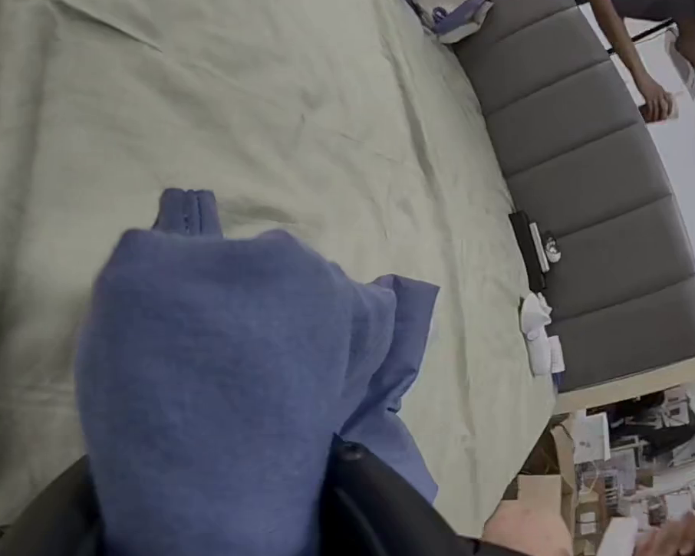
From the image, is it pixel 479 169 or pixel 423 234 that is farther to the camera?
pixel 479 169

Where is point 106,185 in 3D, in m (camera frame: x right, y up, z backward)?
(-0.093, 0.036, -0.149)

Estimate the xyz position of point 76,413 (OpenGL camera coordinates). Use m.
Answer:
(-0.085, -0.047, -0.118)

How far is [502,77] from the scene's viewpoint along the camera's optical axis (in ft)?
3.04

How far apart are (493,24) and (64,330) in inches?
44.21

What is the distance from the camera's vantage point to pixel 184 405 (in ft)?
0.23

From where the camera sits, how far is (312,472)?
83 mm

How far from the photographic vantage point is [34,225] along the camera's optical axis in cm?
12.0

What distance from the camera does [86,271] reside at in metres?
0.13

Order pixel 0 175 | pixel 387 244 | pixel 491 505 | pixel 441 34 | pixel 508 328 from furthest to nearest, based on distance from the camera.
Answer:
pixel 441 34 → pixel 508 328 → pixel 491 505 → pixel 387 244 → pixel 0 175

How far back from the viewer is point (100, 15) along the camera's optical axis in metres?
0.16

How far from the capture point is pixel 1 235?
109 millimetres

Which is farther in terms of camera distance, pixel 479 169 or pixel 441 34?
pixel 441 34

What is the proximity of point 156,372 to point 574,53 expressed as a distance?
1.07 metres

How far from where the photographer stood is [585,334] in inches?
32.47

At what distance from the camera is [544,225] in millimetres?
882

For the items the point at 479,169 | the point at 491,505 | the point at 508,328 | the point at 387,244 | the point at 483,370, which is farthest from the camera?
the point at 479,169

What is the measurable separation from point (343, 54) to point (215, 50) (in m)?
0.20

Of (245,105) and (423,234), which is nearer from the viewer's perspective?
(245,105)

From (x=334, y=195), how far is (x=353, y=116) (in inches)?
4.33

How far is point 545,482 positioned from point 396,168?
1429mm

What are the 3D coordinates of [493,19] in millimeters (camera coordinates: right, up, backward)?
(393, 610, -925)

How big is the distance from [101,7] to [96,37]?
2.5 centimetres
